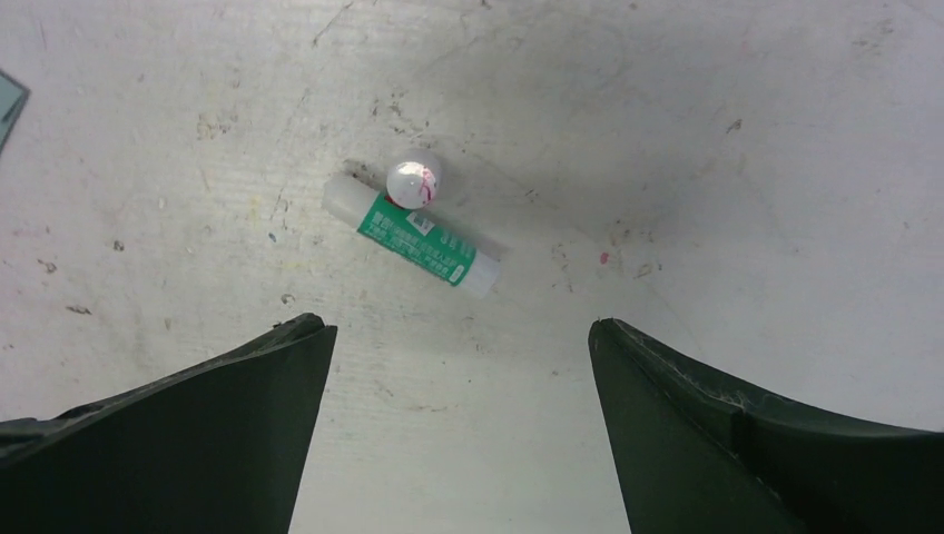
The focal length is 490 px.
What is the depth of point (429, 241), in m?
0.198
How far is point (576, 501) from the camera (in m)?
0.288
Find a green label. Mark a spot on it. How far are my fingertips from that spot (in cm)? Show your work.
Where the fingertips would meet: at (458, 325), depth ~ 14.9 cm
Green label: at (407, 234), depth ~ 19.5 cm
Ahead = object depth - fingertip depth = 19.5 - 14.9 = 4.6 cm
Right of the fingertips ~ -2.1 cm
Down from the fingertips ~ -3.1 cm
Distance = sqrt(ahead**2 + right**2 + down**2) = sqrt(4.6**2 + (-2.1)**2 + (-3.1)**2) = 5.9 cm
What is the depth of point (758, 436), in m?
0.064
